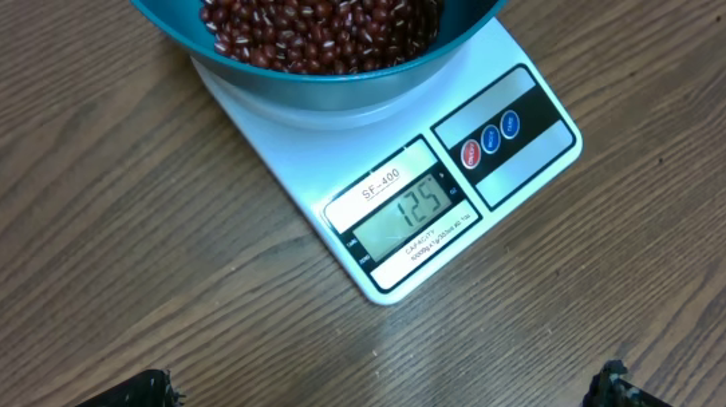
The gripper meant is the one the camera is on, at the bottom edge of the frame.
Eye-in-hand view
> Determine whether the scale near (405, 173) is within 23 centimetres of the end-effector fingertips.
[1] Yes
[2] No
1
